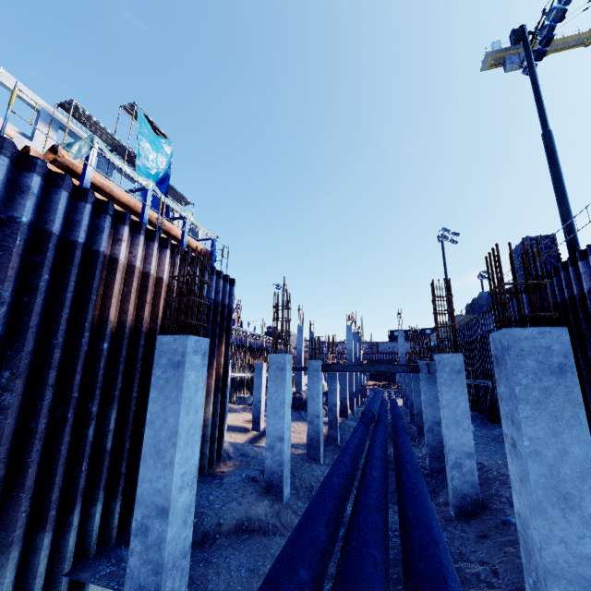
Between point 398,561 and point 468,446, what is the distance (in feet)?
10.2

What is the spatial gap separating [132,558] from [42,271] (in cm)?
490

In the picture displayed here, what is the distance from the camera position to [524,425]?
10.6 feet

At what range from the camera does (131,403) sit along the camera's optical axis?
23.3ft

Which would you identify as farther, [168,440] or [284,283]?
[284,283]

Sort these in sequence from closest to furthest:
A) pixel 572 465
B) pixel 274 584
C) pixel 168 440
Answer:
pixel 572 465
pixel 274 584
pixel 168 440

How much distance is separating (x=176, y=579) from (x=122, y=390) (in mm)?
4138

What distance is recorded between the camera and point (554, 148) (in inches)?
454

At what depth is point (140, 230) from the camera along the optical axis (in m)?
7.68

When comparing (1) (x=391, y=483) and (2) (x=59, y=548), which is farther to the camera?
(1) (x=391, y=483)

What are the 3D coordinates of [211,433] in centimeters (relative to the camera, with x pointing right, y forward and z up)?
(-296, 1037, -484)

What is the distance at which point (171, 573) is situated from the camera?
13.5 ft

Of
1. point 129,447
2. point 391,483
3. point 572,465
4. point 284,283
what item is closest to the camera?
point 572,465

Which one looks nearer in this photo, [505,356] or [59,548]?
[505,356]

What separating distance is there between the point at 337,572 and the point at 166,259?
7866mm

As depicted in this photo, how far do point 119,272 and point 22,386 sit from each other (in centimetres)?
289

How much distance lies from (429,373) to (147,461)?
35.1 feet

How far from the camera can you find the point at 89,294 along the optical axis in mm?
6254

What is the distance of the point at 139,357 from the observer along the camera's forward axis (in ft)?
24.3

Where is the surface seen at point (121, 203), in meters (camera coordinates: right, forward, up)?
(-4.88, 8.29, 2.58)

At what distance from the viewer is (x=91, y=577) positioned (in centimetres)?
537

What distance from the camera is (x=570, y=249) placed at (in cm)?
1062

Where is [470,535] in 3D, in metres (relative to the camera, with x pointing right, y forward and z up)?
(3.71, 6.27, -5.08)
